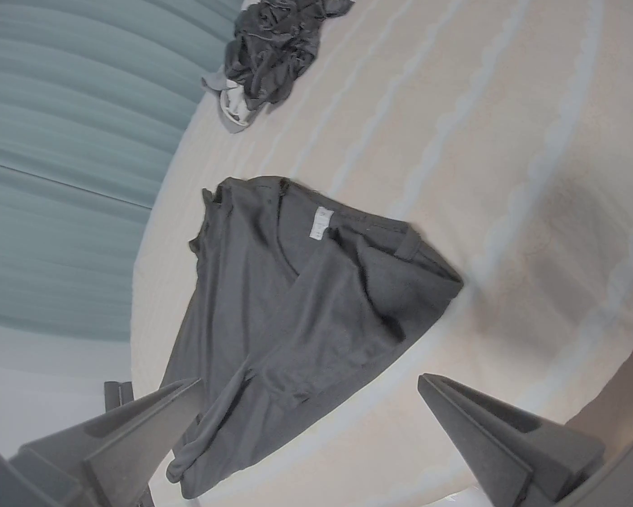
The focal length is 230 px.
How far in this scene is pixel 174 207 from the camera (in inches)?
28.04

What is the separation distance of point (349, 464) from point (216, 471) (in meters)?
0.260

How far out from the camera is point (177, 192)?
74.3cm

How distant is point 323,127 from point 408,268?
8.00 inches

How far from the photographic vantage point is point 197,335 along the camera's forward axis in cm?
35.7

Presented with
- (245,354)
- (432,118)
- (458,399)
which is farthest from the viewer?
(245,354)

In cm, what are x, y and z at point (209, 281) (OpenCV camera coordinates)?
(-17.3, 4.4, 35.6)

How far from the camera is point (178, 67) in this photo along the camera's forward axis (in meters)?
1.018

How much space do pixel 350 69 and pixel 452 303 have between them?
297mm

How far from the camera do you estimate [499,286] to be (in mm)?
118

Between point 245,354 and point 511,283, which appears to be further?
point 245,354

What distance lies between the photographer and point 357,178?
0.213m

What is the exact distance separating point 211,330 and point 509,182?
1.286 feet

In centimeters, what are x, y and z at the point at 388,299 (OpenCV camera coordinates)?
(5.2, 3.3, 16.4)

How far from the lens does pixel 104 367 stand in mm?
1634

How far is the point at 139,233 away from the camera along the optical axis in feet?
4.848

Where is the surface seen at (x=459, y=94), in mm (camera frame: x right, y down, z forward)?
(120, -133, 156)

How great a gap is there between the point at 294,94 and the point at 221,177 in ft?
0.715

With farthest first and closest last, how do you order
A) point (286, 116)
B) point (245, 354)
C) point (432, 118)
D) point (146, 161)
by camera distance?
1. point (146, 161)
2. point (286, 116)
3. point (245, 354)
4. point (432, 118)

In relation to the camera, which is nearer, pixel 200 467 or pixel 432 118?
pixel 432 118

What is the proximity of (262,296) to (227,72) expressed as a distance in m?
0.379

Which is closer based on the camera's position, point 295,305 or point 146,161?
point 295,305

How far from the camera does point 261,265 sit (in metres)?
0.273
